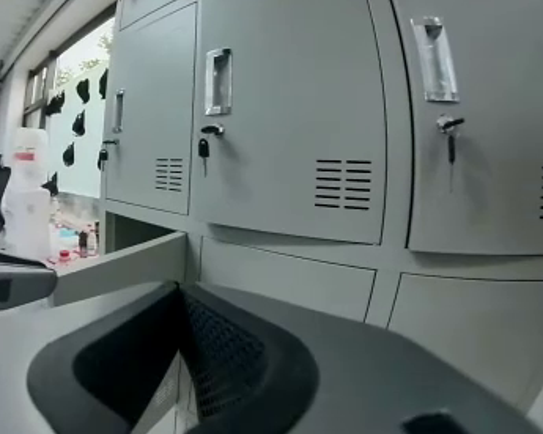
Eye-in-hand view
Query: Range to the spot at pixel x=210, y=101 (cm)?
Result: 32 cm
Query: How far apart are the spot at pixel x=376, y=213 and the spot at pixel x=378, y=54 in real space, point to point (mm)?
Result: 197 mm
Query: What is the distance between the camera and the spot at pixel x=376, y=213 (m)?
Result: 0.31 m
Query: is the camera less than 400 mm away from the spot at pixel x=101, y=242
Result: no
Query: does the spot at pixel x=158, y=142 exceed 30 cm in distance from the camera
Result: yes
